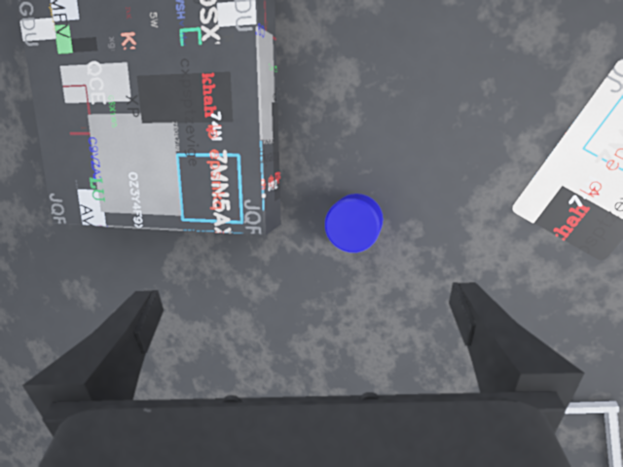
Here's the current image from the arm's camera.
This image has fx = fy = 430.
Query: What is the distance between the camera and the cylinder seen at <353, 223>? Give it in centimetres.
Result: About 23.4 cm.
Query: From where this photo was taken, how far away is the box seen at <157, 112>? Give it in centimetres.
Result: Looks like 23.9 cm.
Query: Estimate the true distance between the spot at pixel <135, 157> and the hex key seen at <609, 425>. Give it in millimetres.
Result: Roughly 307 mm in a straight line.
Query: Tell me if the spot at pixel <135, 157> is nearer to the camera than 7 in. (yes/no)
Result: no
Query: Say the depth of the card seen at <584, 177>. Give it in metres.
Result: Looks like 0.219 m.
